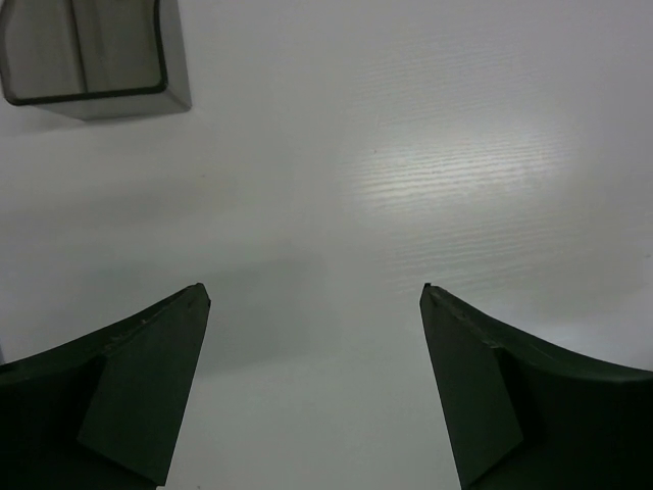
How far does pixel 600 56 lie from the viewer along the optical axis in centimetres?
28.0

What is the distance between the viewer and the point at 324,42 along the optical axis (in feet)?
0.866

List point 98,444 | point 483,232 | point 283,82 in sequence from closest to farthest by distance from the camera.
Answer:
point 98,444 → point 283,82 → point 483,232

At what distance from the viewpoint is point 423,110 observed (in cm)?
27.5

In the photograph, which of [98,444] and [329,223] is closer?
[98,444]

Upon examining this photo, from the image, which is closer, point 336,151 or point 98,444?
point 98,444

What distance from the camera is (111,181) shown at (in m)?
0.263

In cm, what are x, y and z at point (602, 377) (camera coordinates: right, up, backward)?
(4.1, -2.0, -6.0)

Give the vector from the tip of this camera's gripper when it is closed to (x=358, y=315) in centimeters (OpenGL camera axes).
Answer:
(2.7, -3.2, -13.9)

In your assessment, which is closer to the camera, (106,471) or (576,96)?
(106,471)

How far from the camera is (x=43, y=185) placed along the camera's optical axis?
26.0cm

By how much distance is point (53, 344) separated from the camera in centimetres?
27.2

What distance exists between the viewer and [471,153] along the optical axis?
28.1 centimetres

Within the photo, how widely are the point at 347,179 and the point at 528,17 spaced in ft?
0.547

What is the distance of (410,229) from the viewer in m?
0.284

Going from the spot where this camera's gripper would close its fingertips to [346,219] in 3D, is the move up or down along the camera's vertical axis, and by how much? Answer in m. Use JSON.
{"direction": "up", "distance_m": 0.036}

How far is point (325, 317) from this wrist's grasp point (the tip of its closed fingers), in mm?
141

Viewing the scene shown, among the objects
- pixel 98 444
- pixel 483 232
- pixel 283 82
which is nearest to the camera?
pixel 98 444

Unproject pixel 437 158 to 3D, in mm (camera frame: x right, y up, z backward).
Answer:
(75, 61, -279)

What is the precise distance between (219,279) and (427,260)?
14.7cm

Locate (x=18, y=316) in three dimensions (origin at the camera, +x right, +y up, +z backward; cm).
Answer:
(-21.1, -4.8, -26.8)

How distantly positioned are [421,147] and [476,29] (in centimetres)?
8.8

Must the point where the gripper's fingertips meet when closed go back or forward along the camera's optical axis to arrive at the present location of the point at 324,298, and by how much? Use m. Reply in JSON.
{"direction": "forward", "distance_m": 0.135}

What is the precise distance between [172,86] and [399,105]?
0.145 metres

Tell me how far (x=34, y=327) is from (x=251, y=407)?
159 mm

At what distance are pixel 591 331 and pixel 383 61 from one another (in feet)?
0.833

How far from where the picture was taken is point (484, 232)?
11.34 inches
